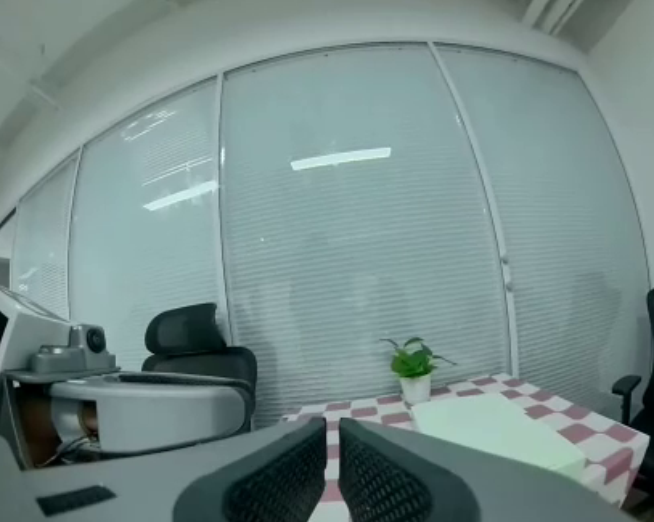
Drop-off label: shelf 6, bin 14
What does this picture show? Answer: It shows an office-like room with a potted plant and a pale flat-topped object on a checkered tablecloth, in front of large glass panels with blinds.
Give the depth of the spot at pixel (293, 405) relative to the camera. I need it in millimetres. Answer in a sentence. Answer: The camera depth at the spot at pixel (293, 405) is 833 mm.
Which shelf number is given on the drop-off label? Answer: The label gives shelf 6.
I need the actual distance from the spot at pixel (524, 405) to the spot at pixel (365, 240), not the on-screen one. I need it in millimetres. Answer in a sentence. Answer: The segment joining the spot at pixel (524, 405) and the spot at pixel (365, 240) has a length of 753 mm.
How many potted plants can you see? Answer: There is one potted plant.
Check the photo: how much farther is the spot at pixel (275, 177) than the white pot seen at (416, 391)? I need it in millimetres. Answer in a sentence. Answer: Along the depth axis, the spot at pixel (275, 177) lies beyond the white pot seen at (416, 391) by 336 mm.
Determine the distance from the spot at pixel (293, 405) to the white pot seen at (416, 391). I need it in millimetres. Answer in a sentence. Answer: The segment joining the spot at pixel (293, 405) and the white pot seen at (416, 391) has a length of 479 mm.
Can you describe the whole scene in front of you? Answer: Your two dark gripper fingers point towards a table with a pink and white checkered cloth, which holds a leafy green plant and a pale green-white object. To the left are a black chair with a headrest and some grey and white equipment, and part of another black chair shows at the right edge. Tall glass panels with closed blinds fill the background, reflecting ceiling lights.
